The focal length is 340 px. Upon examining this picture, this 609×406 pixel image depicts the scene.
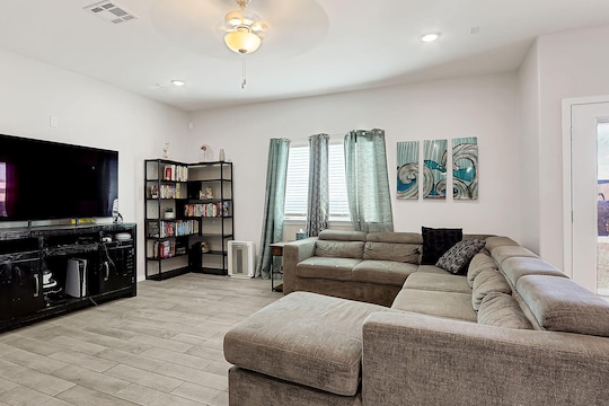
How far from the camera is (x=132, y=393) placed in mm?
2042

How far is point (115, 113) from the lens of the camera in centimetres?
454

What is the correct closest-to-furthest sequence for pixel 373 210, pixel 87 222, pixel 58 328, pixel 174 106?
pixel 58 328 < pixel 87 222 < pixel 373 210 < pixel 174 106

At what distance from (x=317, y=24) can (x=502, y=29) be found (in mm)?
1703

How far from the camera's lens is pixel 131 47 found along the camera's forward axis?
3391 millimetres

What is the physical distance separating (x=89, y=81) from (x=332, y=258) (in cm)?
381

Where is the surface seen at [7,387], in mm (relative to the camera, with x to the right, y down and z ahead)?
(-1902, 1180, 2079)

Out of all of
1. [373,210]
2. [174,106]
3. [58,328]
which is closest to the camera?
[58,328]

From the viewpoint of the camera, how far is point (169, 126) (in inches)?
217

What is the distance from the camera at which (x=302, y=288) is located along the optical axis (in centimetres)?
406

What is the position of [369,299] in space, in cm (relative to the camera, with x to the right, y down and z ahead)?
(71, 106, 375)

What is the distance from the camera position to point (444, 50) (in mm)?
3580

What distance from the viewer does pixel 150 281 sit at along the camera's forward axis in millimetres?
4950

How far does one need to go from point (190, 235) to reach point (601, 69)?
5463 millimetres

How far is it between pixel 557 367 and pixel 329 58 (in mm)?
3365

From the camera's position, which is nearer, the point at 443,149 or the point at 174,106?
the point at 443,149

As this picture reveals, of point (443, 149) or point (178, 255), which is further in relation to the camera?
point (178, 255)

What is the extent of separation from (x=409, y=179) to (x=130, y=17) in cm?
362

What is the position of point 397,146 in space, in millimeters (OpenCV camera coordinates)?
(1258, -773, 4664)

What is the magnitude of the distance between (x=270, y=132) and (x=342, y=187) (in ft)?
4.85

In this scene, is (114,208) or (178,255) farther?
(178,255)

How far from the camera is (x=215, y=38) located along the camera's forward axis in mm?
3050

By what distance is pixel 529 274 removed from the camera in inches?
73.3
